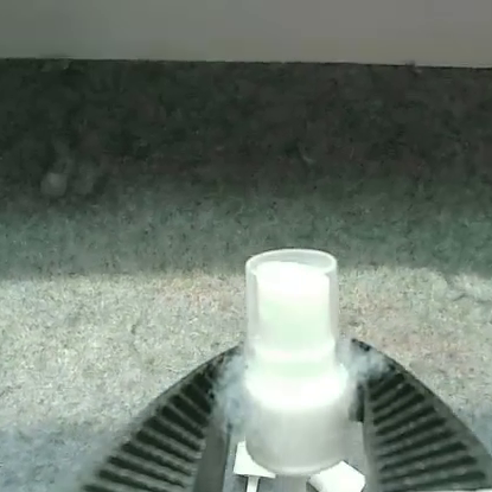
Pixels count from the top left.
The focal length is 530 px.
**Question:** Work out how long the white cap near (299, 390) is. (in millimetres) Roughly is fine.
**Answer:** 46 mm

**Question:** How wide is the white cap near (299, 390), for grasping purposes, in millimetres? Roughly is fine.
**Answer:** 19 mm

